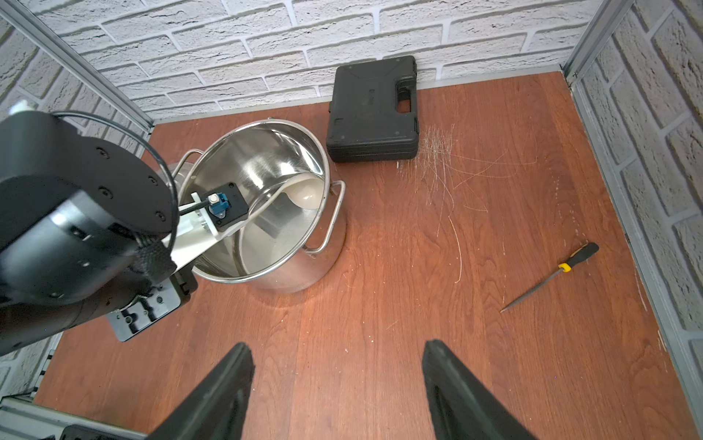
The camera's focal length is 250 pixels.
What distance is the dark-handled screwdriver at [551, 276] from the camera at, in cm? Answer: Looks like 38.9 centimetres.
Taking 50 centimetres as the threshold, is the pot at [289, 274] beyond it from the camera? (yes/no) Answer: No.
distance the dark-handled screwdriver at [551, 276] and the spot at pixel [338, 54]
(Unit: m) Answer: It comes to 0.580 metres.
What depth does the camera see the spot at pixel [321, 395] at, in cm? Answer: It's 39.8 centimetres away.
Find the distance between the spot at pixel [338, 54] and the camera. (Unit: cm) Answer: About 57.0 centimetres from the camera.
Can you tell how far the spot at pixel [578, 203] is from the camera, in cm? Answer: Approximately 43.2 centimetres.
